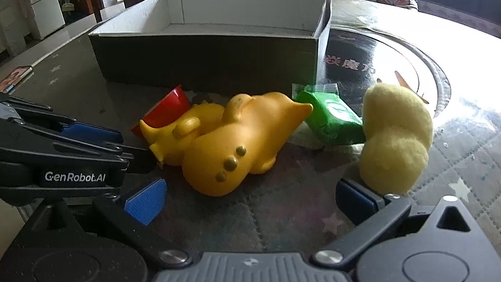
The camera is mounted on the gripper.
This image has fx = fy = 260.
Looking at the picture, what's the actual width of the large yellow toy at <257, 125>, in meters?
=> 0.047 meters
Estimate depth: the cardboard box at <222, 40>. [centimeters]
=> 23.3 centimeters
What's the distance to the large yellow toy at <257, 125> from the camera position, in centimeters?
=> 16.5 centimeters
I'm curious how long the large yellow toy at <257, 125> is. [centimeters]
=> 8.5 centimeters
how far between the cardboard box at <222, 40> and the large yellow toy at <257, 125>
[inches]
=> 4.2 inches
